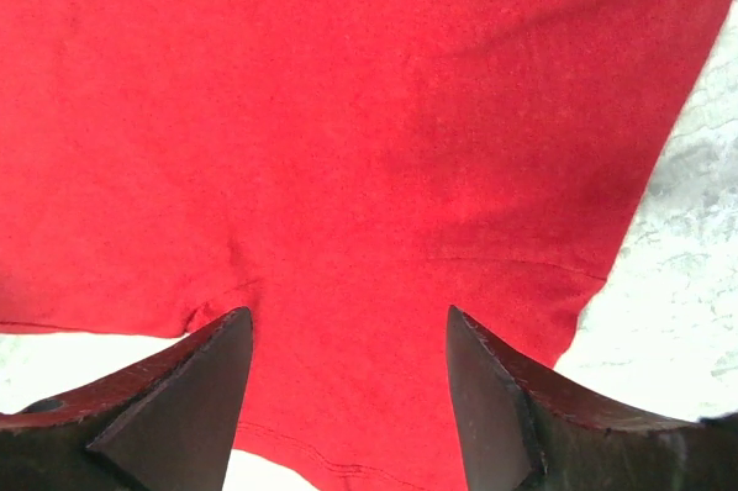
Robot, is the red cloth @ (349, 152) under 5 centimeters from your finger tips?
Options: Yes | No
No
